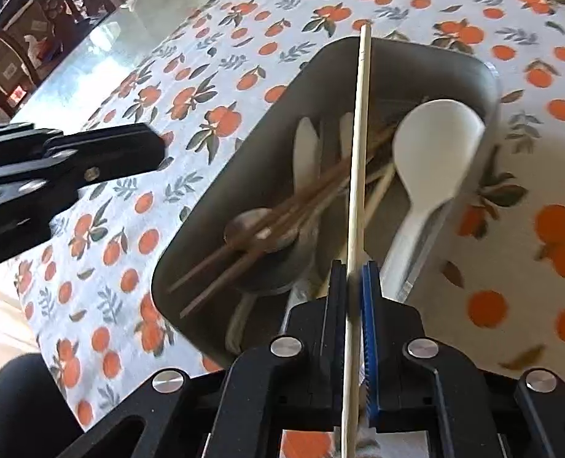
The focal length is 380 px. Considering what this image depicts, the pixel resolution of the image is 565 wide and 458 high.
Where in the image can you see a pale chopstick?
(359,135)

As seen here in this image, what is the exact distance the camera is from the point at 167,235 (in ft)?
0.919

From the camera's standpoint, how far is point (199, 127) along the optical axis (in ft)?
1.073

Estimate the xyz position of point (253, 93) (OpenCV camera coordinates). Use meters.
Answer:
(-0.028, -0.119, 0.321)

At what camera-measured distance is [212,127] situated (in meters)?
0.319

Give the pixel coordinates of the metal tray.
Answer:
[209, 209]

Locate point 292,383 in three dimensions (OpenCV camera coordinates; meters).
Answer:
(0.001, 0.034, 0.078)

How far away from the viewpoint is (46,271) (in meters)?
0.328

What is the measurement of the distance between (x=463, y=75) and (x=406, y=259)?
118 millimetres

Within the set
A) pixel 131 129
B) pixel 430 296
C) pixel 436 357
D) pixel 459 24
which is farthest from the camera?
pixel 459 24

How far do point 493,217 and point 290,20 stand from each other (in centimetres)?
30.4

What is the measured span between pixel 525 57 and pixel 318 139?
18.0cm

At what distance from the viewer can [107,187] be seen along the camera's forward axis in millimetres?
344

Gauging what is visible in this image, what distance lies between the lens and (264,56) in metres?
0.345

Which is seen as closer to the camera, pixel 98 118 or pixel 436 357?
pixel 436 357

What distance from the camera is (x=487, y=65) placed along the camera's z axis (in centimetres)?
17.2

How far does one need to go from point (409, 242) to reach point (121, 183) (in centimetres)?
27.2

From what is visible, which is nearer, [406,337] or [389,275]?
[406,337]

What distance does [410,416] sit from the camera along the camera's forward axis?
6.9cm
